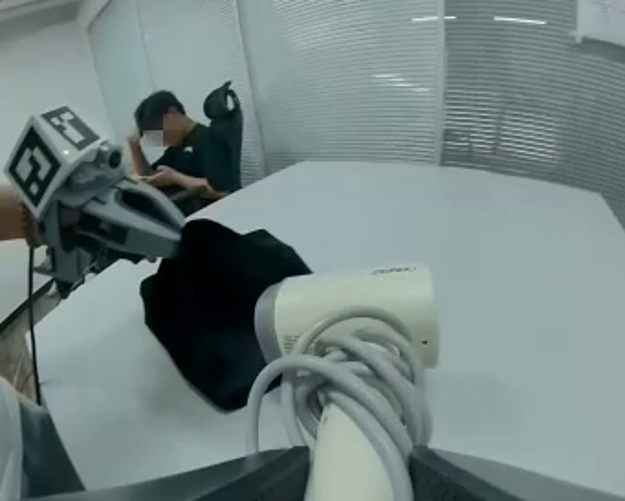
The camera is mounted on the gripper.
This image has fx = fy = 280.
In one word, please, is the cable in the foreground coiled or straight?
Coiled
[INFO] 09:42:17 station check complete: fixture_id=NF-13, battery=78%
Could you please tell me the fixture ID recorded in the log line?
NF-13
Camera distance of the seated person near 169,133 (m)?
1.393 m
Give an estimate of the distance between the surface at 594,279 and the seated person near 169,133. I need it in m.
1.697 m
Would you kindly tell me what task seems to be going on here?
Handling a hair dryer and a black fabric item, perhaps to pack it
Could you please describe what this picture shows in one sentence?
A gripper holds a pale hair dryer with its cord wrapped around the handle over a white table, while another gripper holds a black fabric item and a person sits in the background.
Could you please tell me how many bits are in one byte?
Eight bits
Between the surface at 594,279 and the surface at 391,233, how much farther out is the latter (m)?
0.196 m
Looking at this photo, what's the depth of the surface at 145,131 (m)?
1.391 m
